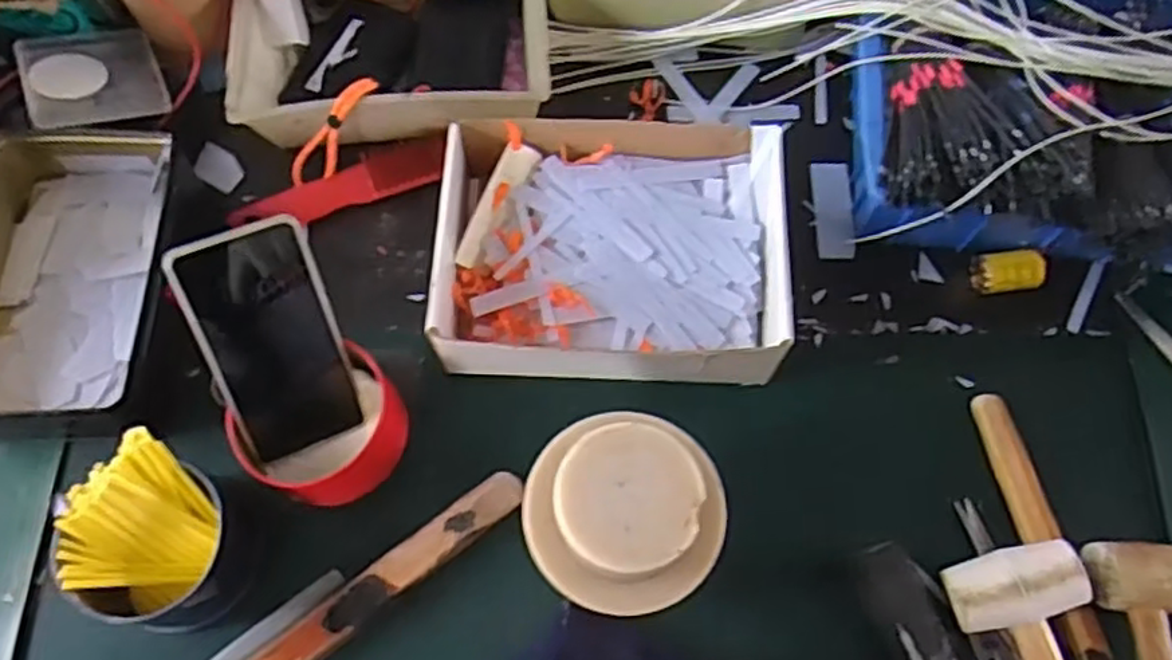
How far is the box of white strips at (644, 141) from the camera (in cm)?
60.8
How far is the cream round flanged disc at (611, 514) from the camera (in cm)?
45.9
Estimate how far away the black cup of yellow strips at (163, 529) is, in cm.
52.5
